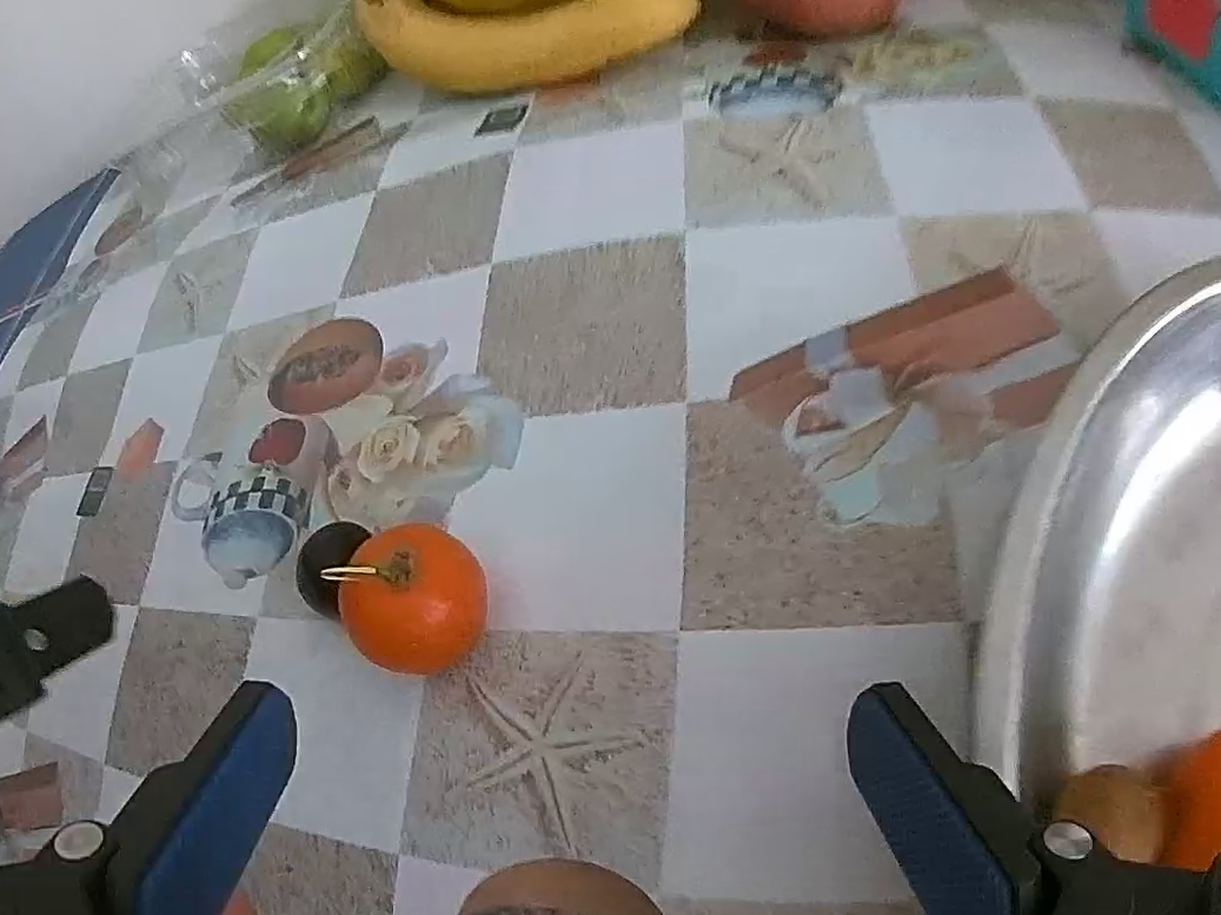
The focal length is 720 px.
Quick check: width of the loose orange?
Answer: ~1.4 inches.
What's the depth of the loose orange in this frame?
Answer: ~6.3 inches.
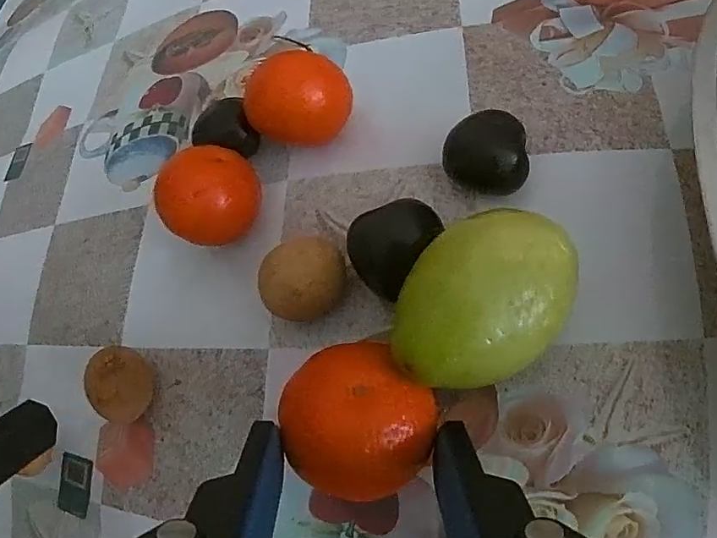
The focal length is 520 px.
Quick check: width of the orange?
Answer: ~1.5 inches.
What's the depth of the orange in this frame?
Answer: ~4.4 inches.
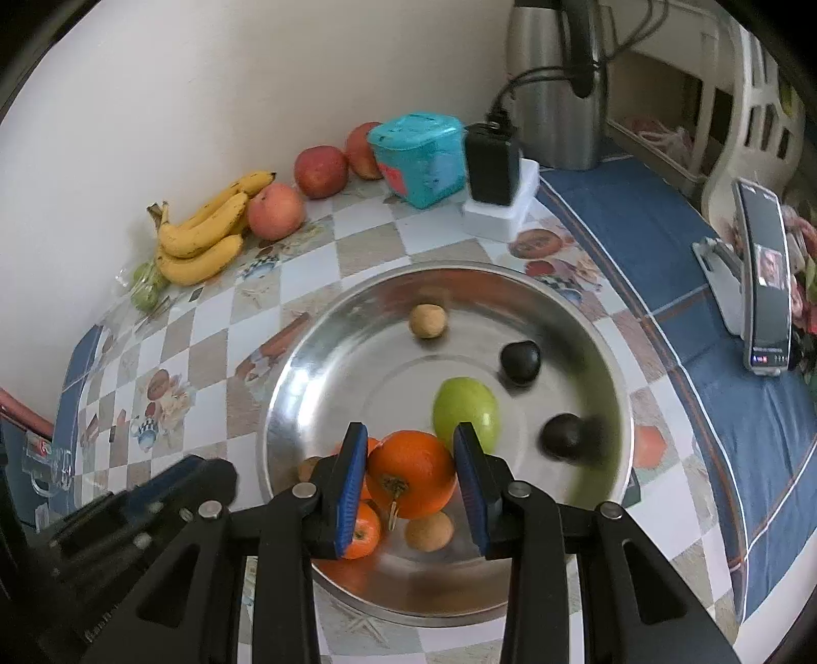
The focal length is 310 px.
Quick check: width of the small tan fruit at column 428, row 321?
Answer: ~1.1 inches.
What's the depth of the small tan fruit at column 428, row 321 in this frame?
Answer: ~8.5 inches.
